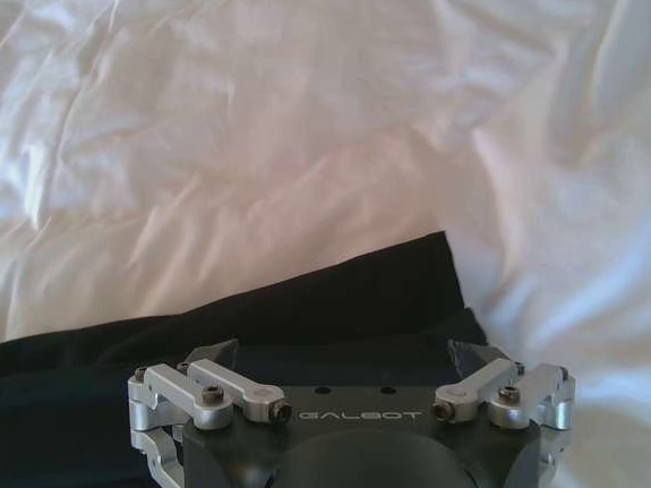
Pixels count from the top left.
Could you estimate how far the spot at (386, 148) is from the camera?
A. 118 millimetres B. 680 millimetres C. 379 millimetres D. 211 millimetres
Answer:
C
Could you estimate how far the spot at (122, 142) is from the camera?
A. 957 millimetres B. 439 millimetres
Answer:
B
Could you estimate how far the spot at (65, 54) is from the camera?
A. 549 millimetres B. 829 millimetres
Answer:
A
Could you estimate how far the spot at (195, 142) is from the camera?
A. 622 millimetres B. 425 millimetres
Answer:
B
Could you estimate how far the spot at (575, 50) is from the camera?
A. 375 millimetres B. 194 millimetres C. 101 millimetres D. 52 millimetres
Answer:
A
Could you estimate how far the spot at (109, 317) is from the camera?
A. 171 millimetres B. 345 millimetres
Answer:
B
